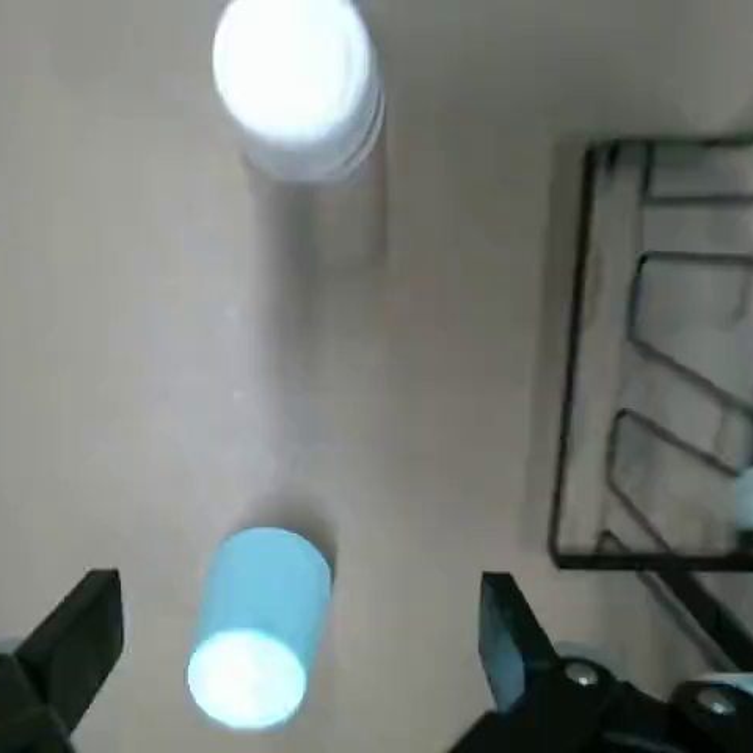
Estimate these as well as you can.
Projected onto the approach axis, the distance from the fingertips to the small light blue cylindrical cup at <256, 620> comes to 4.8 inches.
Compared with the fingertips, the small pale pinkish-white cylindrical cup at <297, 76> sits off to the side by 0.3 inches left.
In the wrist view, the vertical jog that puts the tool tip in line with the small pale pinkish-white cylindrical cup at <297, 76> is 6.0 inches up.
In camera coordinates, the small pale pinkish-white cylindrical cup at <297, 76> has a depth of 8.6 inches.
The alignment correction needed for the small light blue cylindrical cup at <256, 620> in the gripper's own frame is 1.3 inches left and 3.0 inches down.
